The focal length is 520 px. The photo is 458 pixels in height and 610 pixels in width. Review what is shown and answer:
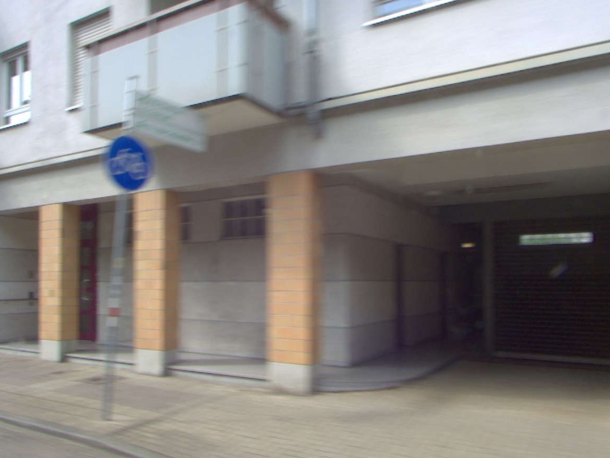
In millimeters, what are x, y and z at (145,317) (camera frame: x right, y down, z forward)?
(-2530, 1353, 8003)

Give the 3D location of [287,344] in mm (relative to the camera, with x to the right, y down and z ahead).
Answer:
(-226, 1450, 6670)

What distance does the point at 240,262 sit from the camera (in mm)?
8803

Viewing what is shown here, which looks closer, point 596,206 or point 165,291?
point 165,291

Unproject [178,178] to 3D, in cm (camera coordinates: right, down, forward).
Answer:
(-194, -73, 787)

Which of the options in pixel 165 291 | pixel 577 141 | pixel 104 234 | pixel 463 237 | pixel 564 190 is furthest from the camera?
pixel 463 237

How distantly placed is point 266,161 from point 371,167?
1.46m

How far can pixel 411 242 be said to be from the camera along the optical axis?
10.5 m

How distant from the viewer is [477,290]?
13.9m

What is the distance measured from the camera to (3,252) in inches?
426

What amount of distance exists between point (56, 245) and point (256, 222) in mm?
3798

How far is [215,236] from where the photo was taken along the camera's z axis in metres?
9.12

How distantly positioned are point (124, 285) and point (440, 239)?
7207mm

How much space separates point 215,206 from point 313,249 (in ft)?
9.84

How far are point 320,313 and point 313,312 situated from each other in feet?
0.62

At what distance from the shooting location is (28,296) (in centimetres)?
1124

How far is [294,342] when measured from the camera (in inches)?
261

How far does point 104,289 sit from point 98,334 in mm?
1029

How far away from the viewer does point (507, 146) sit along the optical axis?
18.6ft

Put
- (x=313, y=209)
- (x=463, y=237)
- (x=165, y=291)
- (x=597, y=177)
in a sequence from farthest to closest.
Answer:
(x=463, y=237)
(x=597, y=177)
(x=165, y=291)
(x=313, y=209)

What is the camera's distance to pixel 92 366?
28.2 ft

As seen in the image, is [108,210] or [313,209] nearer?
[313,209]

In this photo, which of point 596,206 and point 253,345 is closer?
point 253,345
